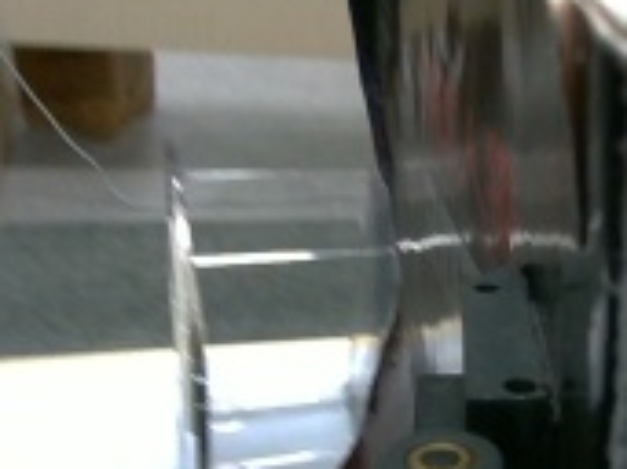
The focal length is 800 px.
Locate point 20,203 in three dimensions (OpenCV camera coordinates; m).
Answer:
(-0.553, -0.057, 1.684)

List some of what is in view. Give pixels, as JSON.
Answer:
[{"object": "magazine", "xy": [584, 203]}, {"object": "clear divider", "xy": [273, 331]}]

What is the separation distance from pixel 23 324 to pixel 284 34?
2.220ft

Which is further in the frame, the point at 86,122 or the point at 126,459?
the point at 86,122

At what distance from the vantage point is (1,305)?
1.428 m

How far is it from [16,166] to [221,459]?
156.5 centimetres

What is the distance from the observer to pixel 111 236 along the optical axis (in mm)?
1615

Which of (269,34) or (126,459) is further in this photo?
(269,34)

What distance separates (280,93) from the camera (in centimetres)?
222.7

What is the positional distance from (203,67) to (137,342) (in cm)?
112.0

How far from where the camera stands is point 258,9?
150.1 centimetres

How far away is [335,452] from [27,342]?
3.594 ft

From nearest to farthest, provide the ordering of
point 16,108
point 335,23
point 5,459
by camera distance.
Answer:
point 5,459 → point 335,23 → point 16,108

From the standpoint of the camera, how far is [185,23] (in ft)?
4.942

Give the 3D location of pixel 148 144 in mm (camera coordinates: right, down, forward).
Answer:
(-359, -201, 1920)

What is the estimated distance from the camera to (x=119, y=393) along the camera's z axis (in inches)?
15.51

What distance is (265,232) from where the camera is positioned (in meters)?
1.673

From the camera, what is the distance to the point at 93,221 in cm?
165.7
